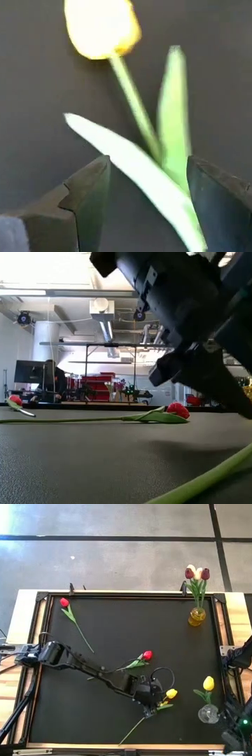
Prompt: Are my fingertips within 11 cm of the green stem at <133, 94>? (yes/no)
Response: yes

